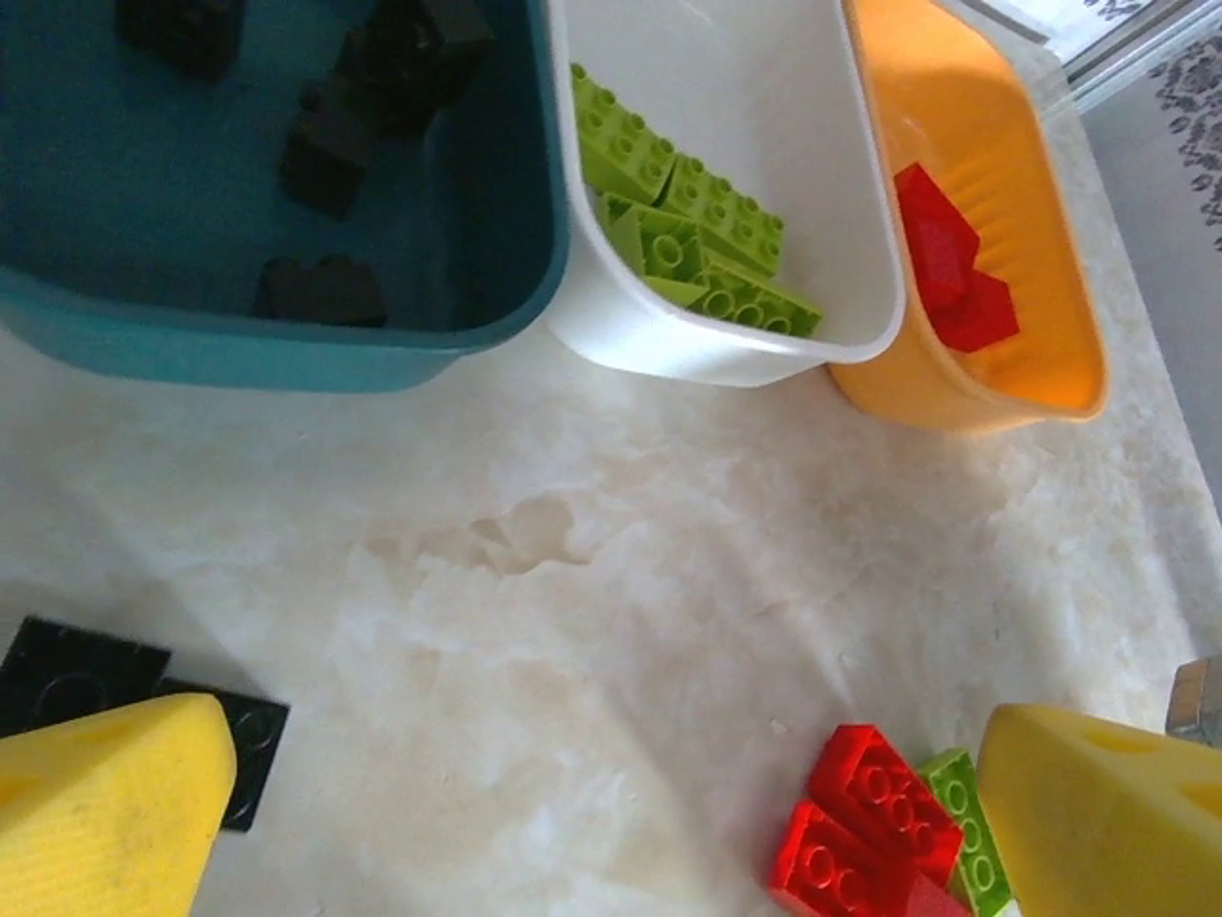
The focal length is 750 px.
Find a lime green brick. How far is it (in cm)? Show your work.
Location: (745, 234)
Edge pixels: (670, 179), (780, 258)
Size in the image = √((780 - 670)² + (258 - 179)²) = 135 px
Real size ≈ 6.4 cm
Depth = focal length · real size / size in the image = 750 · 6.4 / 135 = 35.6 cm
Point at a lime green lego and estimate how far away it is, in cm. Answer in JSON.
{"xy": [982, 883], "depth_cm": 31.1}
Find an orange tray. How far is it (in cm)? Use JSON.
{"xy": [951, 106], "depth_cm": 46.2}
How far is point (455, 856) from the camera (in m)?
0.224
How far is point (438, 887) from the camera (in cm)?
21.9
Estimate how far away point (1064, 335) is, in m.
0.411
